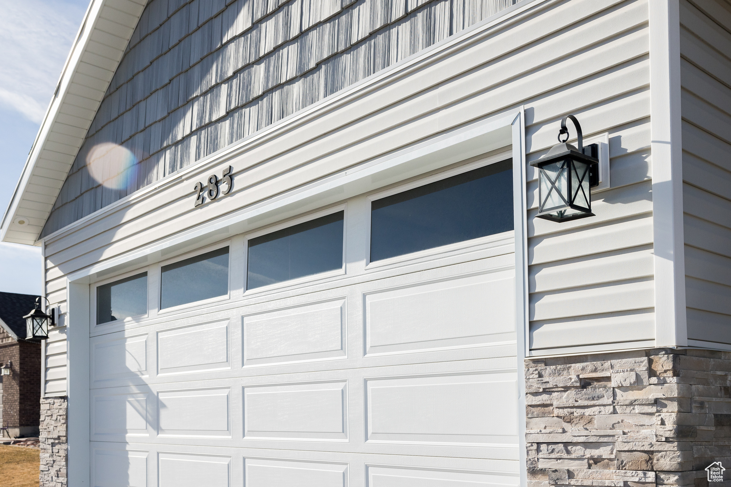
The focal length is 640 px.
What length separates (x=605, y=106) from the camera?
10.2ft

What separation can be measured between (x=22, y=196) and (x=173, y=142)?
2.94 meters

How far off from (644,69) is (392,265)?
1.97 m

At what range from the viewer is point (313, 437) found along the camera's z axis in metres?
4.62

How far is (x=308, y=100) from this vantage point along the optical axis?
488 centimetres

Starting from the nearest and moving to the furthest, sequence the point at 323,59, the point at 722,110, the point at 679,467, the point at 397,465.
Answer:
the point at 679,467
the point at 722,110
the point at 397,465
the point at 323,59

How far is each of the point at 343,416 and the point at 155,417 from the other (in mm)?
2614

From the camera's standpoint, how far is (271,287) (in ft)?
17.0

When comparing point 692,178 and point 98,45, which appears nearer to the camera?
point 692,178

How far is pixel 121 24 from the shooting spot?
23.3 ft

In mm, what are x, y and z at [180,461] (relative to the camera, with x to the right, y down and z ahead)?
(-1668, 1972, 5809)

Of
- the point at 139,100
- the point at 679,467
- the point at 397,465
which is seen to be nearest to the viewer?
the point at 679,467

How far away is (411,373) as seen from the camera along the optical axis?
404 centimetres

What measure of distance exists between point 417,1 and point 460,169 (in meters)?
1.12

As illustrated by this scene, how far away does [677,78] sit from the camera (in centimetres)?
293

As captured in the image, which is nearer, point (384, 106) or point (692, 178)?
point (692, 178)

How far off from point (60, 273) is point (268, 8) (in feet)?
14.7

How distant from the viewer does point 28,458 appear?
506 inches

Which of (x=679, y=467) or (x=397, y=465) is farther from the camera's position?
(x=397, y=465)

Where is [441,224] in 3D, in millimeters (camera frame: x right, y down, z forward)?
(479, -120, 4066)

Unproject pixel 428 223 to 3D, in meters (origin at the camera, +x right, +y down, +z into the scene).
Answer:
(0.40, -0.13, 4.14)

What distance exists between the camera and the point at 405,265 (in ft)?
13.8

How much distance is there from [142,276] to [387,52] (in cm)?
391
